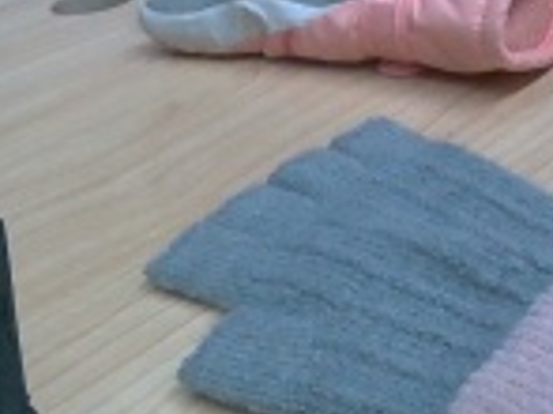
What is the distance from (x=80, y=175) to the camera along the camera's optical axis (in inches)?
11.57

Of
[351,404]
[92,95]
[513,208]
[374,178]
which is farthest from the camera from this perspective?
[92,95]

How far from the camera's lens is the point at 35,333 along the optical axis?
8.61 inches

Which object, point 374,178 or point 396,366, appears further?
point 374,178

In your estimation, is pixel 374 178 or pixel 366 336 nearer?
pixel 366 336

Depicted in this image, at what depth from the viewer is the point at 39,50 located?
0.416 m

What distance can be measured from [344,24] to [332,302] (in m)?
0.159

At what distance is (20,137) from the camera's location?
329 millimetres

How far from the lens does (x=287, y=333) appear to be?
190mm

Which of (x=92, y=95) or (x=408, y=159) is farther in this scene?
(x=92, y=95)

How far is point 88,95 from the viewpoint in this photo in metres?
0.355

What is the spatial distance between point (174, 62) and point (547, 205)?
0.213 metres

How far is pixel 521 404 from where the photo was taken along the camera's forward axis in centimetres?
15.0

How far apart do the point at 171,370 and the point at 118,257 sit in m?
0.056

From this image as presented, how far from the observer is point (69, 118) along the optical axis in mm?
337

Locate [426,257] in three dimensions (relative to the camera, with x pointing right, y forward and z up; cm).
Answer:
(3.8, 20.1, -1.3)

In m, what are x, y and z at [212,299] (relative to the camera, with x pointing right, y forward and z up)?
(-0.016, 0.215, -0.024)

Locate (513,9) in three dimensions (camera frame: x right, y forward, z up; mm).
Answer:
(89, 299, 74)

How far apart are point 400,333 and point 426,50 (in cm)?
15.3

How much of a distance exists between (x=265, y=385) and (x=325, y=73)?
18.8 cm

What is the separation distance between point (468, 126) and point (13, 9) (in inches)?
12.33

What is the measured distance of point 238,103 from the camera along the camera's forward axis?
328 mm

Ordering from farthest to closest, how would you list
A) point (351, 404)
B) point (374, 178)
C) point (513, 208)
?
point (374, 178), point (513, 208), point (351, 404)
